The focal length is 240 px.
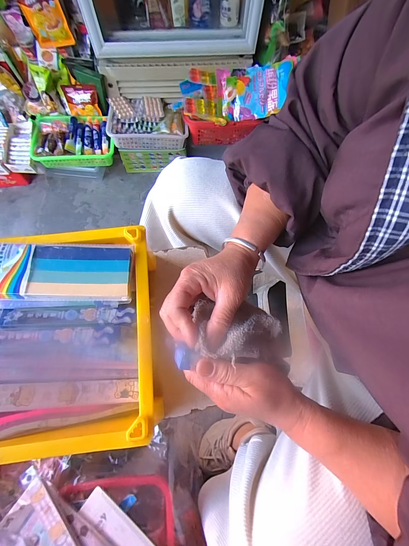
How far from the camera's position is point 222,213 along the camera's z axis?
0.358 metres

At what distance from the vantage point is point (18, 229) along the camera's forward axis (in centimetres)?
86.5

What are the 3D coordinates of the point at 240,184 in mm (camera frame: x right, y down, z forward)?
(51, -124, 341)

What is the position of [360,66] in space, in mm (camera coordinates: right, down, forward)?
(134, -177, 209)

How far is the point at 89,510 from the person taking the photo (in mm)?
369

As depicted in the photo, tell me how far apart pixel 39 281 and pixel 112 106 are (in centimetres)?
80.7

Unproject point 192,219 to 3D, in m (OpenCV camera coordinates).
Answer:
(-0.019, -0.082, 0.370)

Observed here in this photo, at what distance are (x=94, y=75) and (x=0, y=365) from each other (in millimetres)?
918

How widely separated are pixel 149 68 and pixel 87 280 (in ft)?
2.837

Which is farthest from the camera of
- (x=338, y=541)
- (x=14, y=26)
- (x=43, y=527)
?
(x=14, y=26)

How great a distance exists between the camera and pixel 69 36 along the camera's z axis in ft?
2.577

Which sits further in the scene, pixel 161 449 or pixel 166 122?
pixel 166 122

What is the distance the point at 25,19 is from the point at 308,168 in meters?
1.055

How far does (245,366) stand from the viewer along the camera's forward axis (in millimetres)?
237

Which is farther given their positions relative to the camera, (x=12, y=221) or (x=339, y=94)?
(x=12, y=221)

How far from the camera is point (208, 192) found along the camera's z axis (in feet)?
1.142

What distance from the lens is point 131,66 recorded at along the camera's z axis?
79.4 centimetres

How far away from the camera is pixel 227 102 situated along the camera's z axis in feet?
2.592

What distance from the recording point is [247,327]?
248 millimetres

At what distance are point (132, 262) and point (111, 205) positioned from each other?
28.84 inches

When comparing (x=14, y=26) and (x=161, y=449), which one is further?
(x=14, y=26)

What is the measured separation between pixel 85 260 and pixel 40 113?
920 mm

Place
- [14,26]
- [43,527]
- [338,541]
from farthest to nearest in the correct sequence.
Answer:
1. [14,26]
2. [43,527]
3. [338,541]
